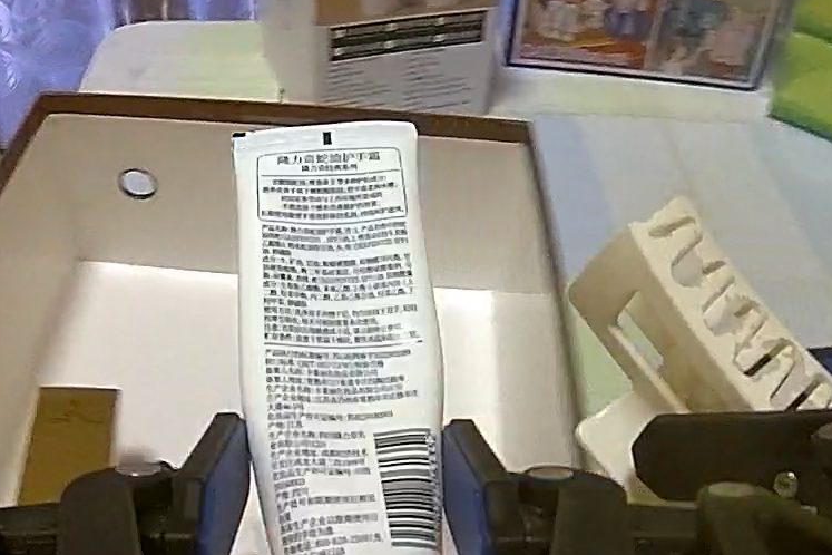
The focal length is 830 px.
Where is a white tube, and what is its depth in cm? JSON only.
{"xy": [339, 337], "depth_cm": 16.3}
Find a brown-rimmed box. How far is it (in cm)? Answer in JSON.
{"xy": [97, 262], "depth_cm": 46.9}
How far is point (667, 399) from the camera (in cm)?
16.7
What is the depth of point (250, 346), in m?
0.161
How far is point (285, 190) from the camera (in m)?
0.183
